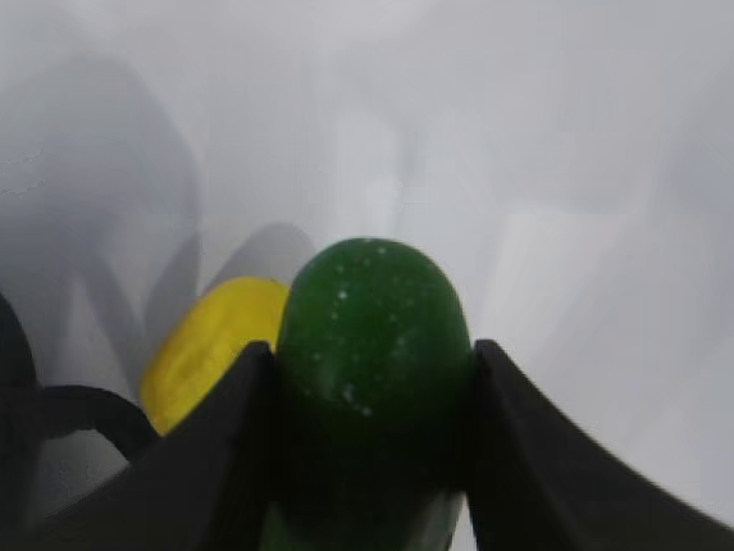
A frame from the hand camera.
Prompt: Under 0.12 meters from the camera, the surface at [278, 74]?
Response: No.

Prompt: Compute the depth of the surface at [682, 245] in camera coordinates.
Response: Roughly 0.215 meters.

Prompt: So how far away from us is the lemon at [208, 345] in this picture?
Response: Roughly 0.224 meters.

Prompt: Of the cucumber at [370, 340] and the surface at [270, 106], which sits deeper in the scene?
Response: The surface at [270, 106].

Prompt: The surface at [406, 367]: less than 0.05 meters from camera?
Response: No.

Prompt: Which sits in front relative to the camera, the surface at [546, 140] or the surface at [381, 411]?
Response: The surface at [381, 411].

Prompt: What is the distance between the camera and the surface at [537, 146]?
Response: Roughly 0.242 meters.

